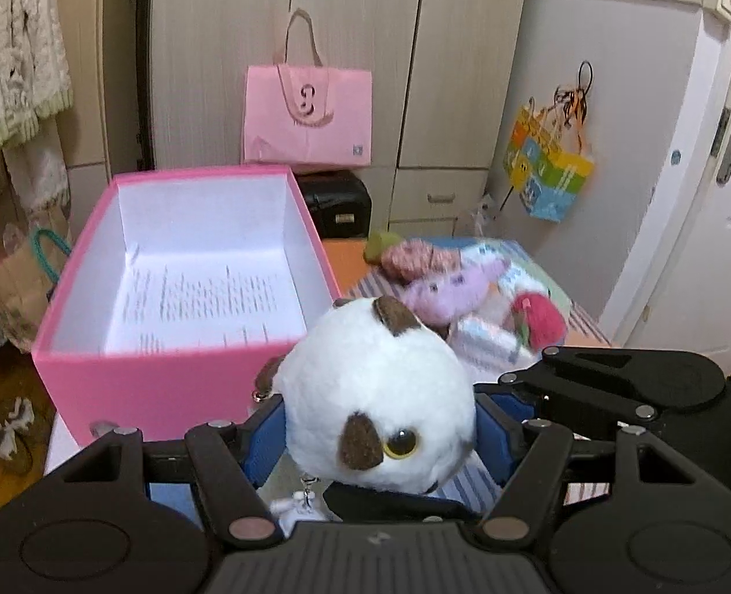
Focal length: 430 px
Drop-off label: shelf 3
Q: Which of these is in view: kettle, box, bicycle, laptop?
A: box
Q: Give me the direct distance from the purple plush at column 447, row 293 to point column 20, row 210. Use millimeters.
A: 1255 mm
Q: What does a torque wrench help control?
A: how tightly a bolt is turned
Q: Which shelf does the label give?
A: shelf 3
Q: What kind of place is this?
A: a room in a home
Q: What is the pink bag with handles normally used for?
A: carrying
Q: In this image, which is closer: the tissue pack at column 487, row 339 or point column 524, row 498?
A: point column 524, row 498
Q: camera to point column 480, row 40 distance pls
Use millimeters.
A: 1101 mm
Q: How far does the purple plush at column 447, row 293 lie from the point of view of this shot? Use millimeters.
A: 388 mm
